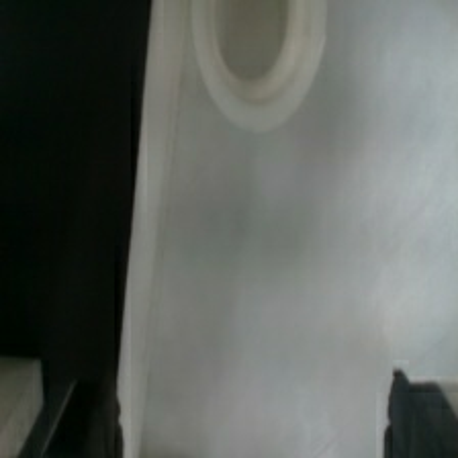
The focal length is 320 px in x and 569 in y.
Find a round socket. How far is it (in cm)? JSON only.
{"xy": [256, 52], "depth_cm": 10.7}
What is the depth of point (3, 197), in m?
0.113
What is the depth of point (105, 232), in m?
0.116
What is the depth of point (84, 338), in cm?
12.3
